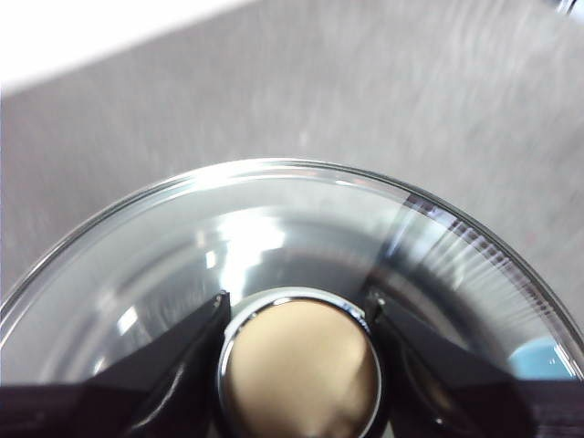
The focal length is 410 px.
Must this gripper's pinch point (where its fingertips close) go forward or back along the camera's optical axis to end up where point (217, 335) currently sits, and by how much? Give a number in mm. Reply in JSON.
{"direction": "back", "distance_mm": 22}

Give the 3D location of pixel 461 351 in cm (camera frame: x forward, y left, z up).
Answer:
(9.1, -3.5, -2.9)

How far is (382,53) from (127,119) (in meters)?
0.365

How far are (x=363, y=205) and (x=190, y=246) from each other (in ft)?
0.273

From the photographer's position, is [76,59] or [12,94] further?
[76,59]

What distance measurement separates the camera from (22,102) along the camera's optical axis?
510mm

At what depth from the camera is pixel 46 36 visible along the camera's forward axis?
0.514 meters

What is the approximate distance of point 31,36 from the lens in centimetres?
50.1

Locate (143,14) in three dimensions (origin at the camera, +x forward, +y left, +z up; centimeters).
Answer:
(58.5, 21.8, 28.9)

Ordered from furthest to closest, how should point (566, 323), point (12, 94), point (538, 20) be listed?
point (538, 20)
point (12, 94)
point (566, 323)

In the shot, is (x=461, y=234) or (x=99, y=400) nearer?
(x=99, y=400)

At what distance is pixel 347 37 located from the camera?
2.041 ft

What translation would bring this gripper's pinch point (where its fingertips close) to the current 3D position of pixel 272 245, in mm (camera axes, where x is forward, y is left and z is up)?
(65, 12, 14)

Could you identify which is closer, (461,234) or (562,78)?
(461,234)

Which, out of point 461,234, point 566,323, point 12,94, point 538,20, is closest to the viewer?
point 566,323

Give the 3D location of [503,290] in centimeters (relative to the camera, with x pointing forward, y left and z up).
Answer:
(17.5, -8.6, -3.0)

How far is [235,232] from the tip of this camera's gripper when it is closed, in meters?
0.071

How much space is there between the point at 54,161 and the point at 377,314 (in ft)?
1.507

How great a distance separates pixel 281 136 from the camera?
49.9cm

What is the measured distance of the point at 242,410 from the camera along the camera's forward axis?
9.3 centimetres

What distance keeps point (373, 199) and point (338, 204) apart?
0.65 inches

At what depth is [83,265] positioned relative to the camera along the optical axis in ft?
0.573

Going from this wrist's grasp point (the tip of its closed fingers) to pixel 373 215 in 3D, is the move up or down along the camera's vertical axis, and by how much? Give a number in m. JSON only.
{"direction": "up", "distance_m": 0.029}

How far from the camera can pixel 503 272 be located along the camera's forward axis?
17.7 cm

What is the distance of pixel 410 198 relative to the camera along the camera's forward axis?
0.194 metres

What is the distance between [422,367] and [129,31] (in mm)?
638

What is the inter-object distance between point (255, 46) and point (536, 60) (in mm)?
412
